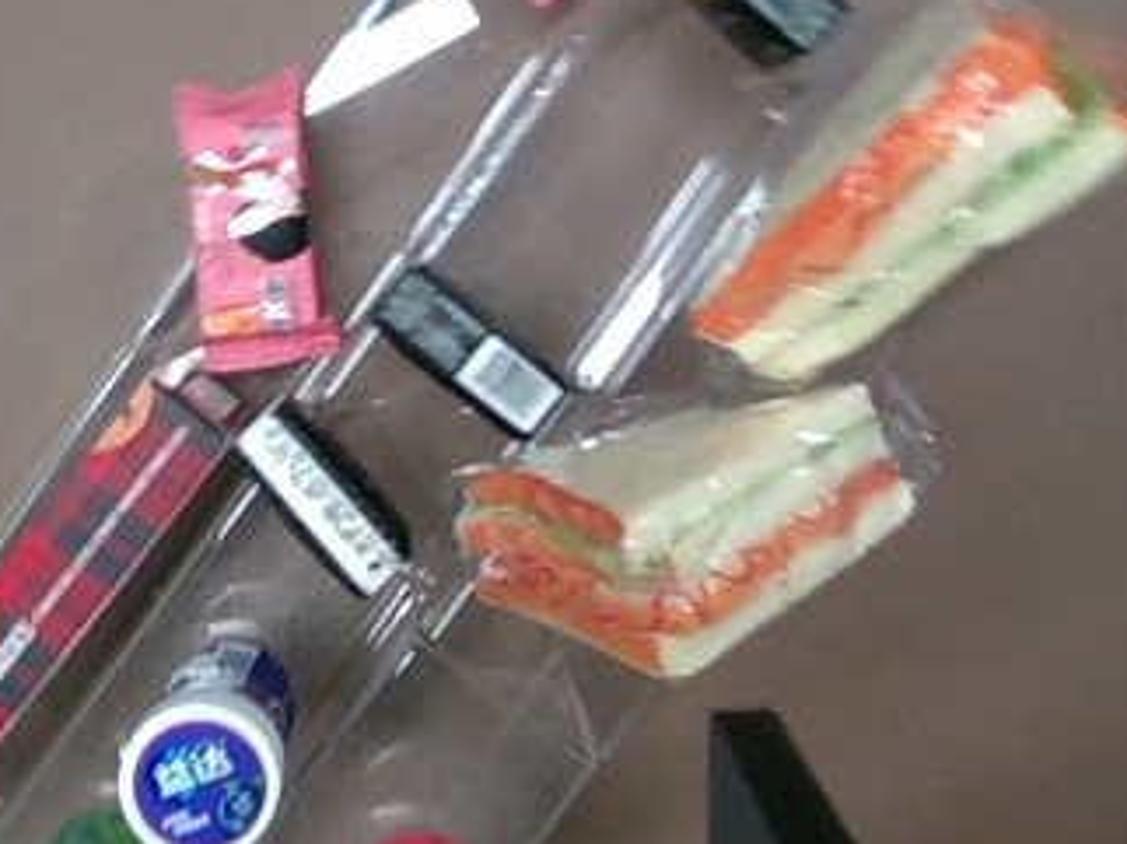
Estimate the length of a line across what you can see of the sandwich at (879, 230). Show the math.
True span ≈ 14.5 cm
Edge pixels: (745, 365), (1074, 36)
Span in the image = √((1074 − 745)² + (365 − 36)²) = 465 px
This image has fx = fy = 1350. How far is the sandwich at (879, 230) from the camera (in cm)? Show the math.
Depth = focal length × true span / span in the image = 1350 × 14.5 / 465 = 42.1 cm
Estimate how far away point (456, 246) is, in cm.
61.8
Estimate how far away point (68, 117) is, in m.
0.624
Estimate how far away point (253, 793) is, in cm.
45.0
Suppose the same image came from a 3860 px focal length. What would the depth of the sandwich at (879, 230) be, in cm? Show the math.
Depth = focal length × true span / span in the image = 3860 × 14.5 / 465 = 120.4 cm
